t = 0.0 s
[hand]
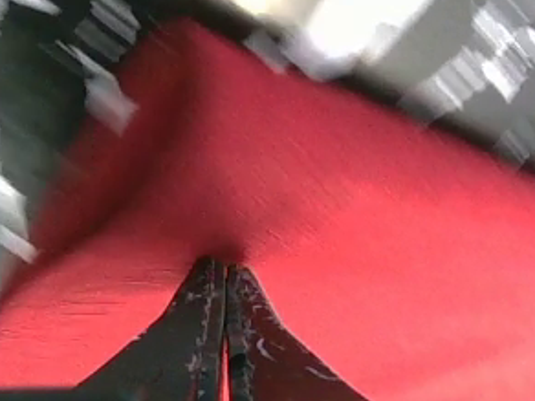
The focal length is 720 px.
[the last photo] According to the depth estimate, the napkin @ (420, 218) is 169 mm from the camera.
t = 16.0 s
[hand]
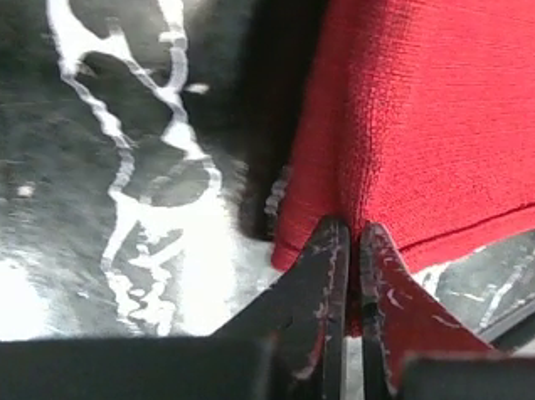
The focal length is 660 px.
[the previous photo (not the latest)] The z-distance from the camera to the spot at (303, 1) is 118 mm.
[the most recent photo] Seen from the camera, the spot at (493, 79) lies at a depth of 189 mm.
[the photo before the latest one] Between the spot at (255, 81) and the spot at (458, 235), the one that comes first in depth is the spot at (255, 81).
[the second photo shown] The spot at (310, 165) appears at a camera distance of 160 mm.
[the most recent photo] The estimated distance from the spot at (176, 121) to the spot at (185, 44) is 18 mm.
